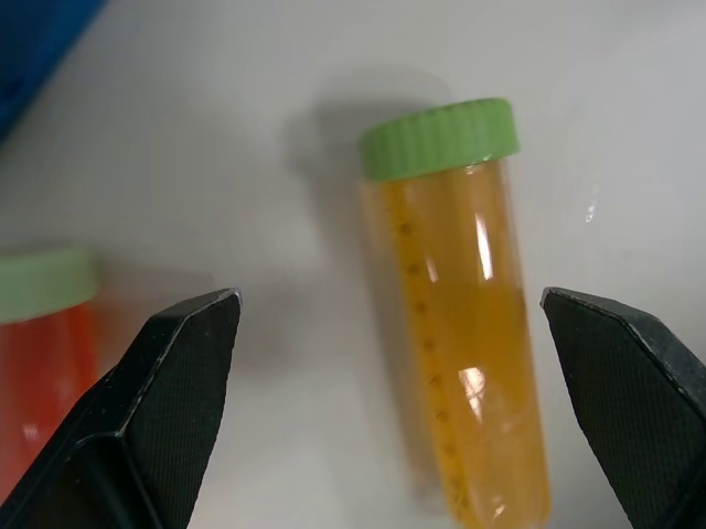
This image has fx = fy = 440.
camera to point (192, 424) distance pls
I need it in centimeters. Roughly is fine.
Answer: Roughly 7cm.
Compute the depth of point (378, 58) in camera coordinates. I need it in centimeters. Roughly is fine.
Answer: It's roughly 11cm from the lens.
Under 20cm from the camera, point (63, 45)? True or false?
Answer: true
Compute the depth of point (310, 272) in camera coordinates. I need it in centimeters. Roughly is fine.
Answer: Depth: 12cm.
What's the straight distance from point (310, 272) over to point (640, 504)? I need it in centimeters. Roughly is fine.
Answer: I get 8cm.
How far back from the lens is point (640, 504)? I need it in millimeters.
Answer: Estimated at 67mm.
